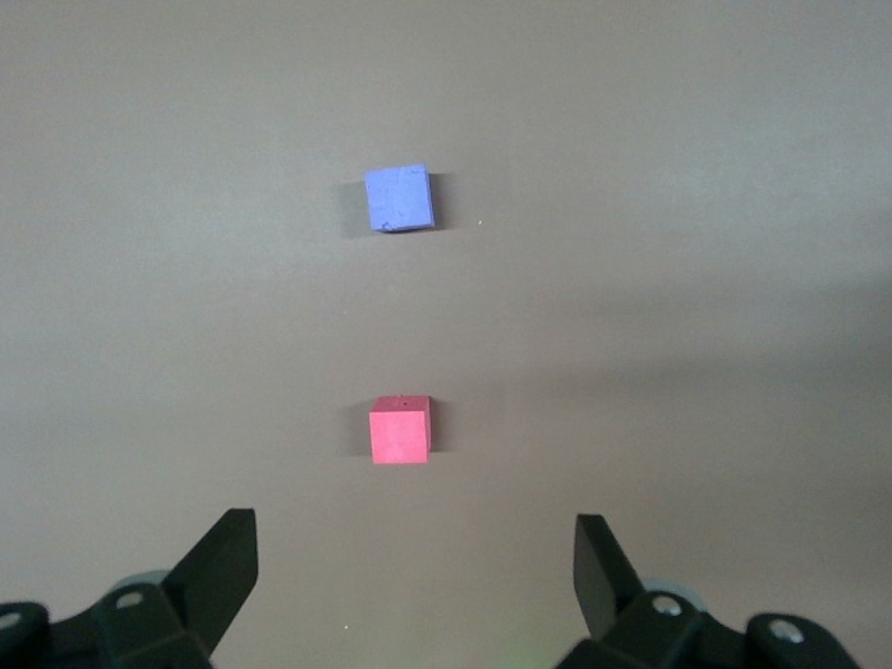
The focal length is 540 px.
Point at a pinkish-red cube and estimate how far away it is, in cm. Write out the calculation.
Pixel: (400, 428)
Opposite edges: (400, 396), (400, 463)
Apparent size = 463 − 396 = 67 px
Real size ≈ 7.6 cm
Depth = focal length × real size / apparent size = 540 × 7.6 / 67 = 61.3 cm
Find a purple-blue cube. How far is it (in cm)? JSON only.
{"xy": [400, 200], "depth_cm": 54.0}
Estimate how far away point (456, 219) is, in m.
0.600
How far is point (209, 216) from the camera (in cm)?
60.8
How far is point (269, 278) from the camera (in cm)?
61.7
